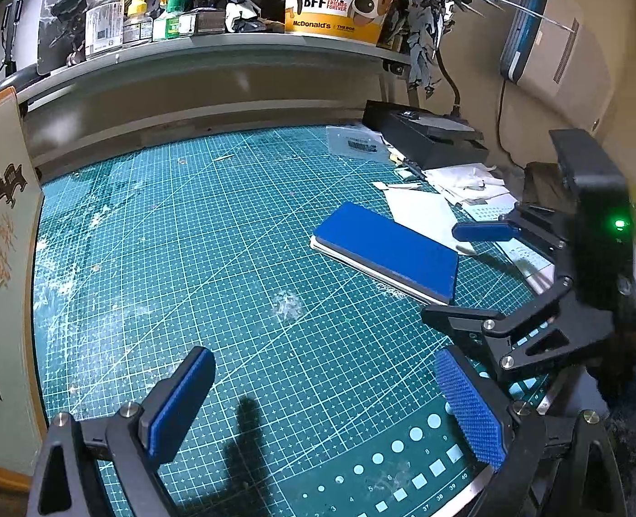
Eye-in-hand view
I want to know how far the notebook located at (390, 248) is from the camera.
A) 2 inches B) 4 inches C) 8 inches
C
Checking: how far is the surface at (542, 274) from my camera right now?
A) 17 inches B) 10 inches
B
I want to know how far the shelf located at (217, 40) is from the camera.
A) 9 inches B) 17 inches
A
I need the actual distance from the surface at (268, 223) to the surface at (545, 230), not the on-screen one.
A) 12 inches B) 6 inches C) 9 inches
C
